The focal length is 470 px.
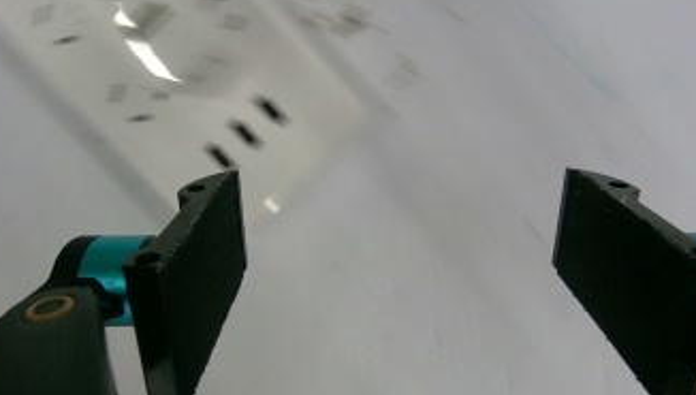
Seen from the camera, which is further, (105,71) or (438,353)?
(438,353)

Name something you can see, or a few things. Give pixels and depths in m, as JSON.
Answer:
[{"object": "power strip", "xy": [220, 80], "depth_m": 0.183}]

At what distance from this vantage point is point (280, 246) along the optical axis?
0.22m

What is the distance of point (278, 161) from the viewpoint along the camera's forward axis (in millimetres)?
187

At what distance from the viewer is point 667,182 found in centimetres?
21.3

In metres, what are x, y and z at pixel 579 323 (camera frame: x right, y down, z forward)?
(0.112, 0.061, 0.225)

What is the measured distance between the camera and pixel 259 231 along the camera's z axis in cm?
22.3

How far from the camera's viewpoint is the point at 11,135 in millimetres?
218

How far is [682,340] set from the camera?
0.231 ft

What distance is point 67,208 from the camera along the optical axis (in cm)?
22.3

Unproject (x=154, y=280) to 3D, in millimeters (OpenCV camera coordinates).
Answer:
(-28, 12, 68)

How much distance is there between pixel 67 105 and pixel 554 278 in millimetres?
244

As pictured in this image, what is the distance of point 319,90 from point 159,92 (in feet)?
0.21

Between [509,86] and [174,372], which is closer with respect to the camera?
[174,372]

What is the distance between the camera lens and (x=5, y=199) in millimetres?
223

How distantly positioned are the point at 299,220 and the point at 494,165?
0.09m

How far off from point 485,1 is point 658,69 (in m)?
0.09
